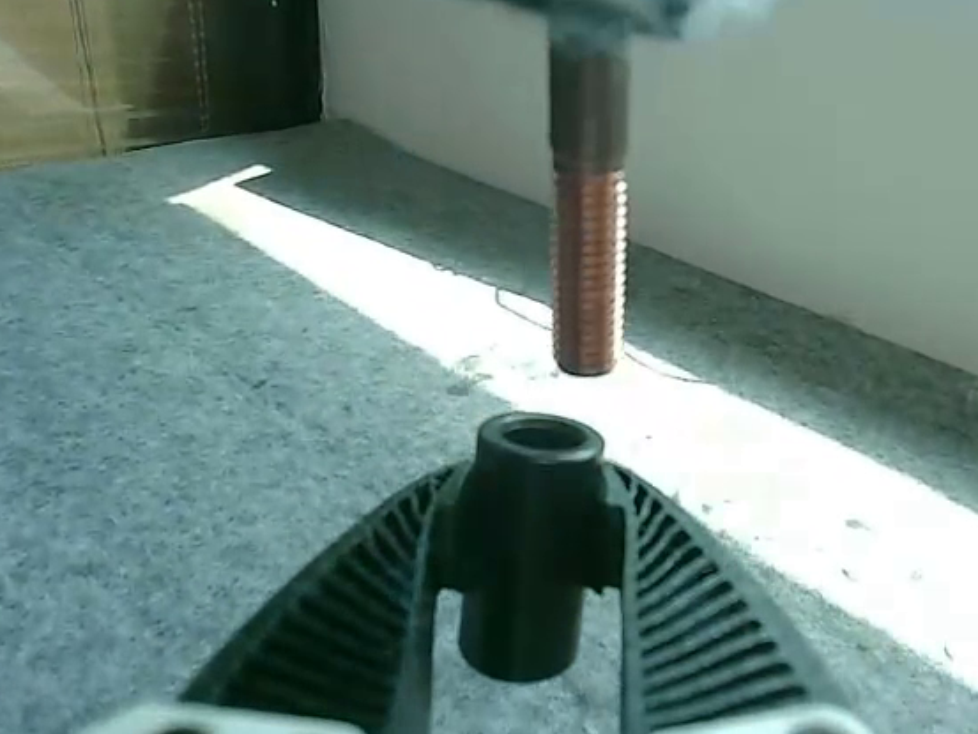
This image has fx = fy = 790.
Depth estimate for the black-sleeved copper bolt, please. [mm] 94 mm
Need to know how long the black-sleeved copper bolt is before moving on. [mm] 42 mm
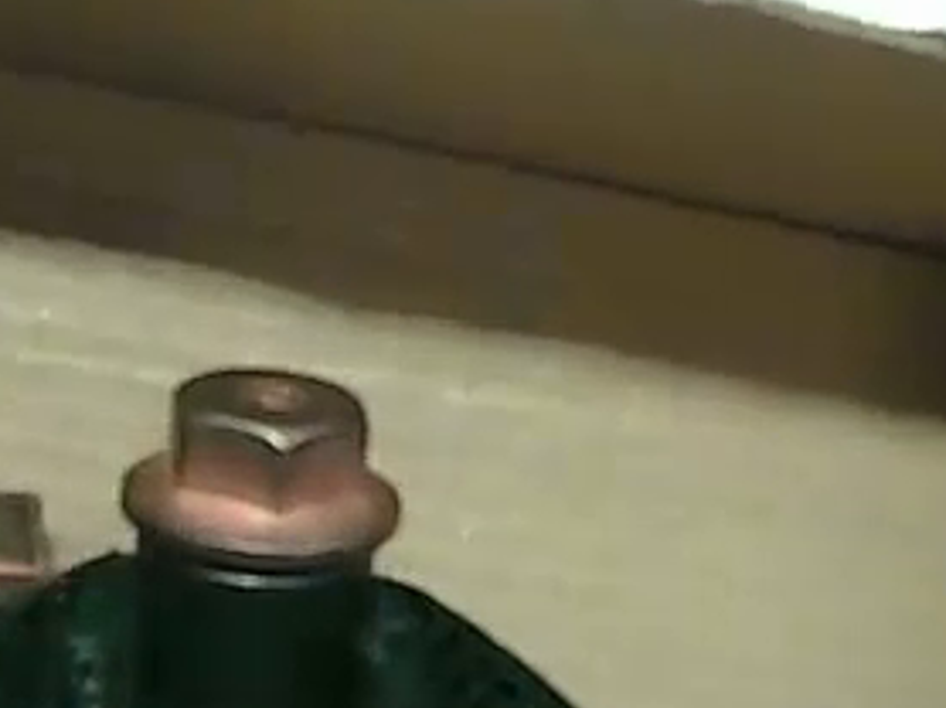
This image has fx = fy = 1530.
Depth estimate for the cardboard box, please. [mm] 160 mm
